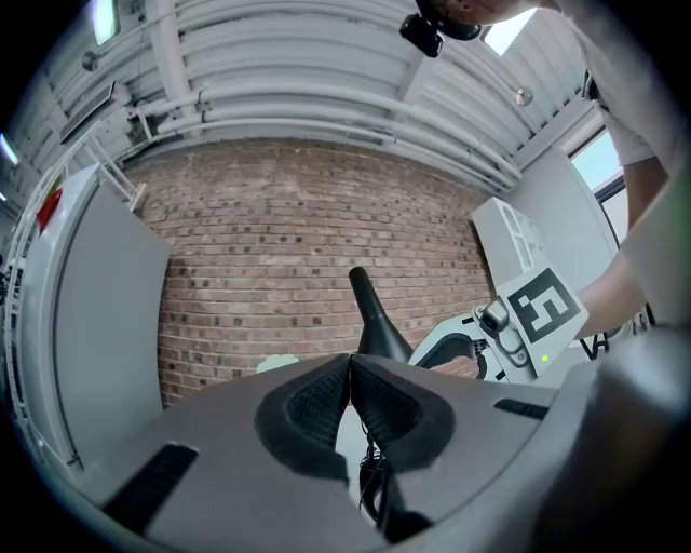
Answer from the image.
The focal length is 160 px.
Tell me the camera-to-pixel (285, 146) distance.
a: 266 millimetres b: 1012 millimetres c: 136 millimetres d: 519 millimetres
b

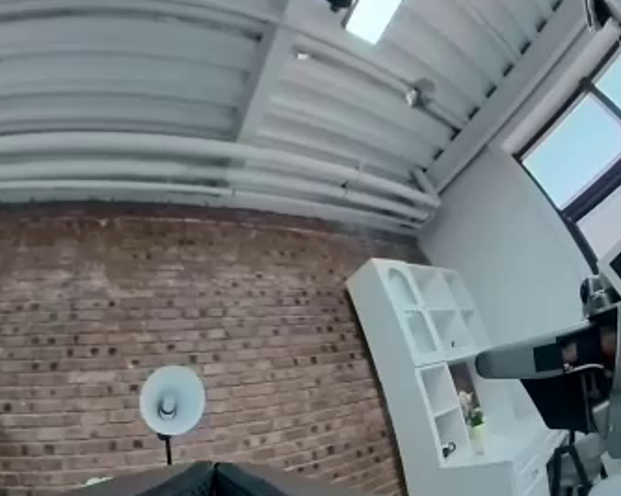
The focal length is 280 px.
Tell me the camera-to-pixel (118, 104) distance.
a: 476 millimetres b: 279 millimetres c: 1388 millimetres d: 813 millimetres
c

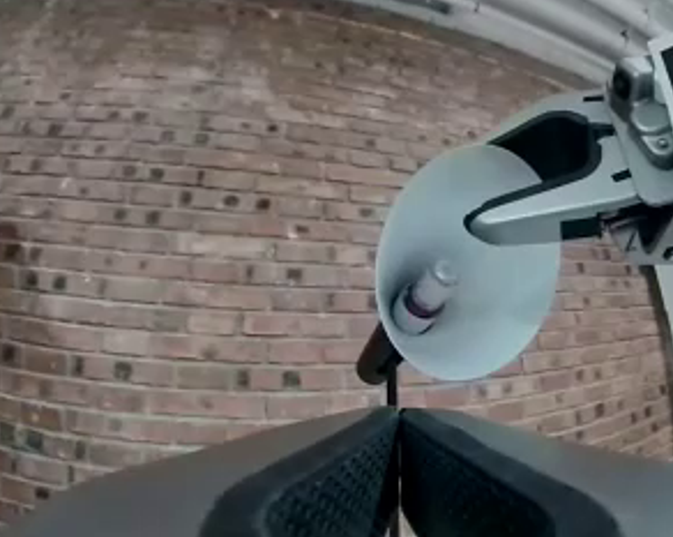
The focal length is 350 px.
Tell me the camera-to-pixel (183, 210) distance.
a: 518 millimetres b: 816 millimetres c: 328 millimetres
b

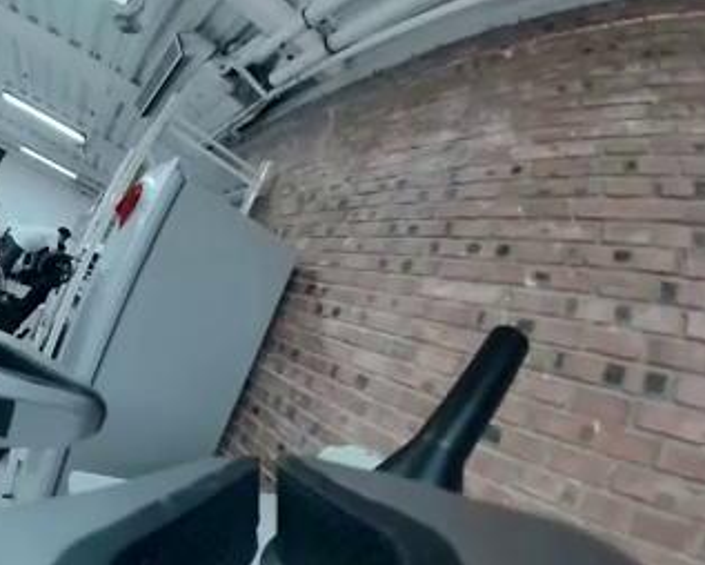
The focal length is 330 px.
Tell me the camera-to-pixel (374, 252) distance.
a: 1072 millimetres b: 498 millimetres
a

